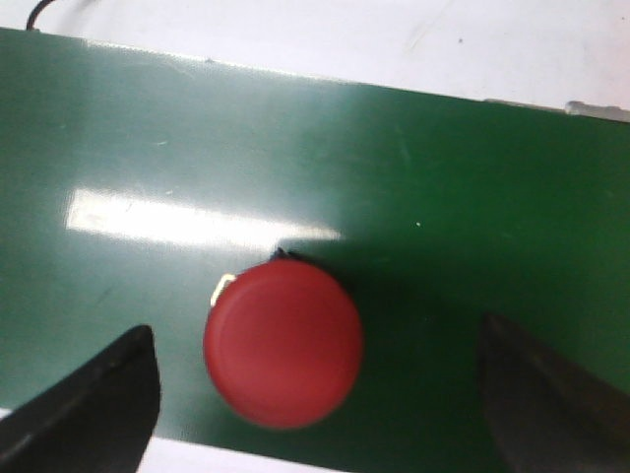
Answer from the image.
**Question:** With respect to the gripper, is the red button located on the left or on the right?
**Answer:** left

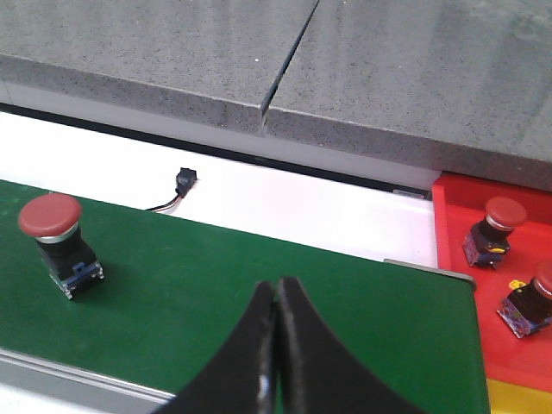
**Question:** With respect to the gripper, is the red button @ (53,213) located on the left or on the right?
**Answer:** left

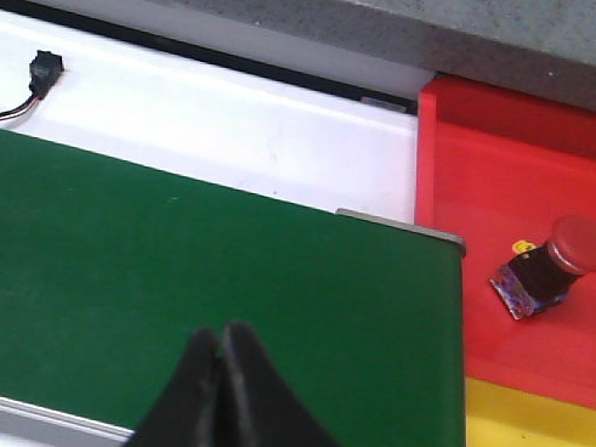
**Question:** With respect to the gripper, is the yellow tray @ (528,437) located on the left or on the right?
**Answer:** right

